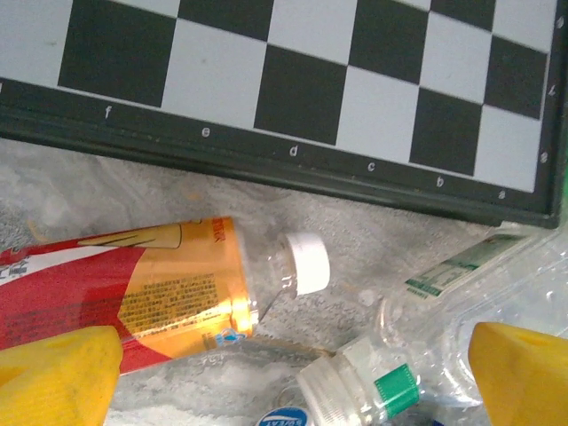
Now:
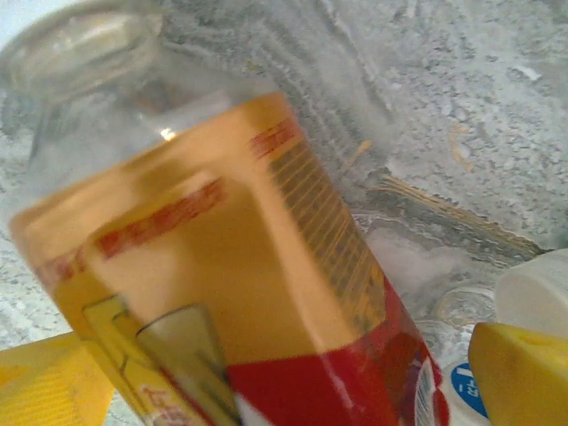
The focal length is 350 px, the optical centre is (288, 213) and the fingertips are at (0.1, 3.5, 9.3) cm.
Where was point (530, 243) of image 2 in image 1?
[323, 350]
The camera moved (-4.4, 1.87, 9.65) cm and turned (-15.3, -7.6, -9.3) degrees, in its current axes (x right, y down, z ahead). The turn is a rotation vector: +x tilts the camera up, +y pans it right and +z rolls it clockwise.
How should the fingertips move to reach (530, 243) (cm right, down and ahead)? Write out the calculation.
Match in image 1: (323, 350)
Lens distortion: small
Without the rotation = (323, 350) rotated by (15.3, 7.6, 9.3) degrees = (353, 259)
Disparity in x = 353 − 530 = -177 px
Pixels from centre = 353 − 288 = 65 px
Depth = (focal length × move right − pixels from centre × move ahead) ÷ disparity = (350 × (-4.4) − 65 × 9.65) ÷ (-177) = (-1540 − 627.25) ÷ (-177) = -2167.25 ÷ (-177) = 12.2 cm
Right of the camera = (x − centre x) × depth ÷ focal length = (530 − 288) × 12.2 ÷ 350 = 8.4 cm
Down from the camera = (y − centre y) × depth ÷ focal length = (243 − 213) × 12.2 ÷ 350 = 1.0 cm
Offset = (right, down, depth) − fingertips = (8.4, 1.0, 12.2) − (0.1, 3.5, 9.3) = (8.3, -2.5, 2.9) cm
If I closed now, would that point be between the fingertips? no
